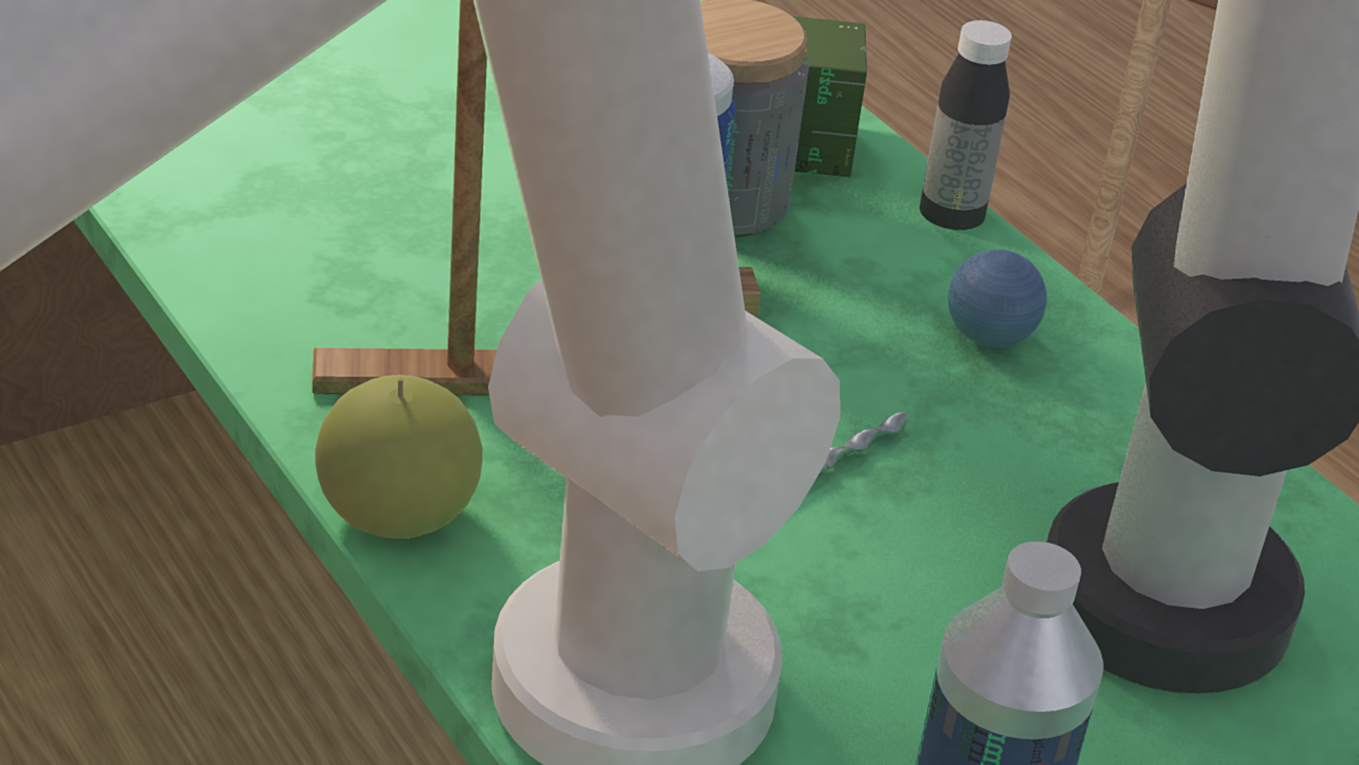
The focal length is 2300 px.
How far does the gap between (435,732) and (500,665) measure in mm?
1015

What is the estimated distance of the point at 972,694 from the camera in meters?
0.950

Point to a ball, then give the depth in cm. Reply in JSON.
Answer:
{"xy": [997, 298], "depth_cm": 130.1}

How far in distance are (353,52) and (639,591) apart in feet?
2.165

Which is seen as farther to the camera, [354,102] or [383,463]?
[354,102]

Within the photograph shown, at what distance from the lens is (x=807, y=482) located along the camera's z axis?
995mm

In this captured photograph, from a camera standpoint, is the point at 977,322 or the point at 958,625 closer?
the point at 958,625

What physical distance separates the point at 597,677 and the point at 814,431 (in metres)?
0.158

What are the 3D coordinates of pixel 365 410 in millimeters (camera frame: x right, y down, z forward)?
(-153, 13, 1123)

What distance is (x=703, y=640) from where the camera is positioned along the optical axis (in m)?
1.031

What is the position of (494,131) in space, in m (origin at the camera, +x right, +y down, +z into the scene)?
(-0.119, -0.161, 1.481)

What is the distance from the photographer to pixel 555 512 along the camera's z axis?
1188 mm

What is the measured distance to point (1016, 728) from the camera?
949mm

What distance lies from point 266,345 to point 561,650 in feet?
1.055

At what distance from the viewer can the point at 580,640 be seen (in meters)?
1.031

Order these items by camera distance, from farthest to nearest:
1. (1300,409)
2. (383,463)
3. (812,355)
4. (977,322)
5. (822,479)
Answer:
(977,322) > (822,479) > (383,463) > (1300,409) > (812,355)

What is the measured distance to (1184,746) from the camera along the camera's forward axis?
1094mm

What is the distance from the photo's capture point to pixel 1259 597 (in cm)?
113.1
